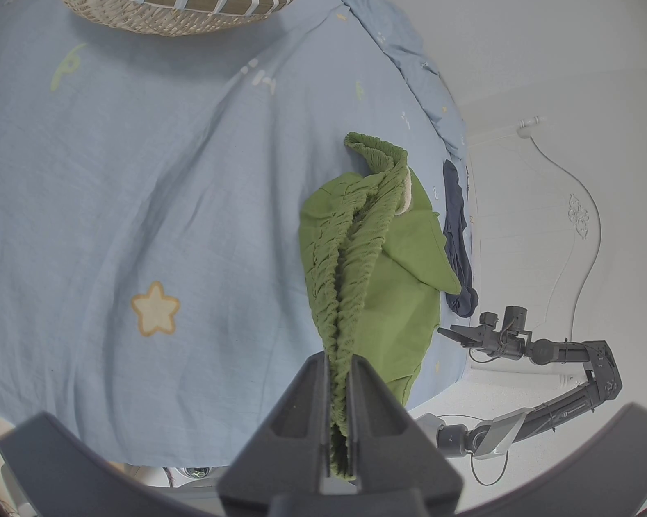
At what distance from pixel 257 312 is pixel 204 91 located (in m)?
0.206

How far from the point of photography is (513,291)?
713 mm

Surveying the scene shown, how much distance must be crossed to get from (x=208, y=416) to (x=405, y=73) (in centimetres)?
86.0

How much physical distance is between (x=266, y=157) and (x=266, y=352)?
0.611ft

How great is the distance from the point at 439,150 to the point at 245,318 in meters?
0.832

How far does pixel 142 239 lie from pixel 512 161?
1.469 m

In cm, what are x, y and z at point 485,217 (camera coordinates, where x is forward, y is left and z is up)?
(90.5, -83.0, 20.4)

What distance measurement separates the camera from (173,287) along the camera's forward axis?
0.452 ft

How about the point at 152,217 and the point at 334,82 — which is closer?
the point at 152,217

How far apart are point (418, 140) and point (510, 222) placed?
2.357ft

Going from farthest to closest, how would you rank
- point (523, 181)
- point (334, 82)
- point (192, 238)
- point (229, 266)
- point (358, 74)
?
point (523, 181)
point (358, 74)
point (334, 82)
point (229, 266)
point (192, 238)

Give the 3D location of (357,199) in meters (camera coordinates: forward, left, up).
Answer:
(0.155, -0.026, 0.044)

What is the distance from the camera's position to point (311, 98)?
0.237 meters

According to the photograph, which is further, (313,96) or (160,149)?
(313,96)

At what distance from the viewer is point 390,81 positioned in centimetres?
42.8

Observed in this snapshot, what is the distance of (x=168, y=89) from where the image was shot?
12.4cm

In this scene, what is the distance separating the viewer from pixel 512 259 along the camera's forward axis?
2.466 ft

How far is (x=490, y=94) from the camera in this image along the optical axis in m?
1.097

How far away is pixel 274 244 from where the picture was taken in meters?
0.199

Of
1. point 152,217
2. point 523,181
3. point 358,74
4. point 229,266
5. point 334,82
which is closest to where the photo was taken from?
point 152,217

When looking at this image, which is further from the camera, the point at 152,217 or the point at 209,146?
the point at 209,146

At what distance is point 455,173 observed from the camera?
2.165ft

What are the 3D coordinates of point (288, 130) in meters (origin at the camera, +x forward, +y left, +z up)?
(0.212, 0.041, 0.142)
